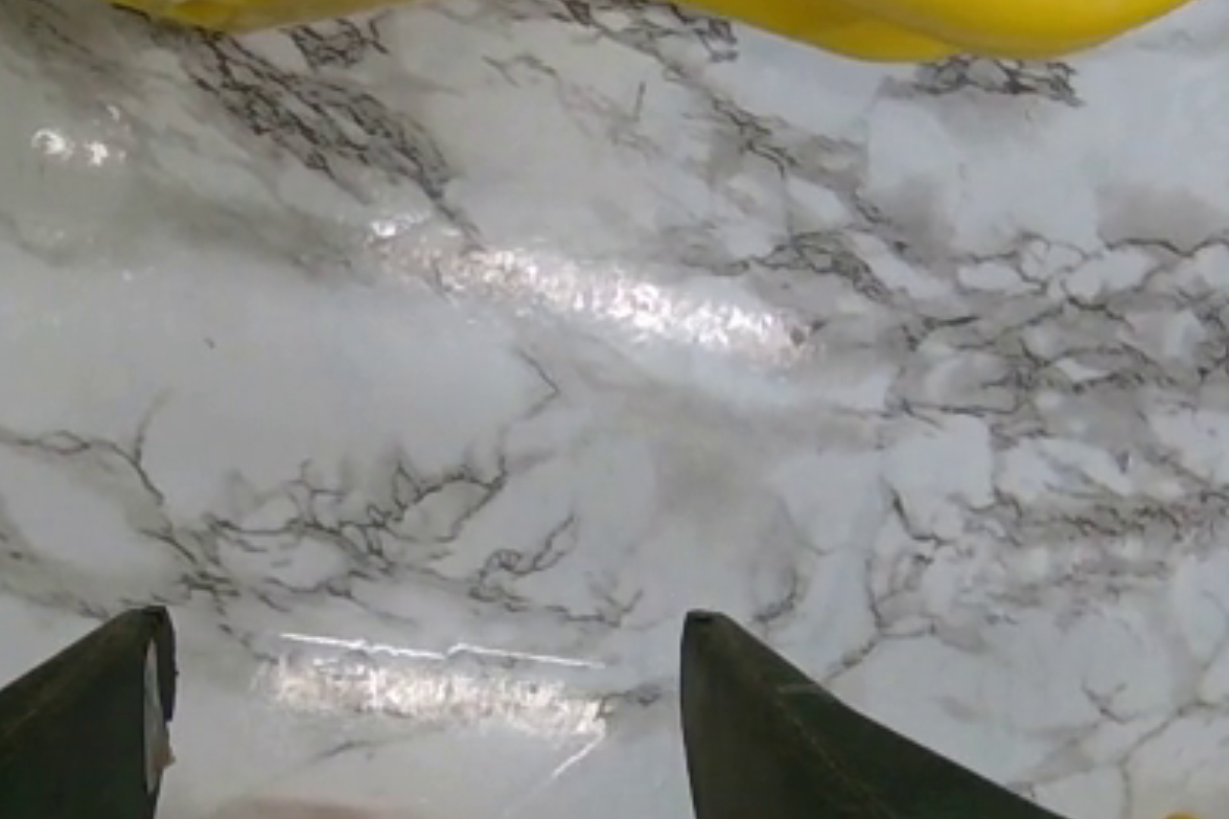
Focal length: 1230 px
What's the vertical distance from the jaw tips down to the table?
The drop is 16.7 cm.

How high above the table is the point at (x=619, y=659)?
Its height is 0.0 cm.

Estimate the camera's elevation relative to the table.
It's 30.4 cm up.

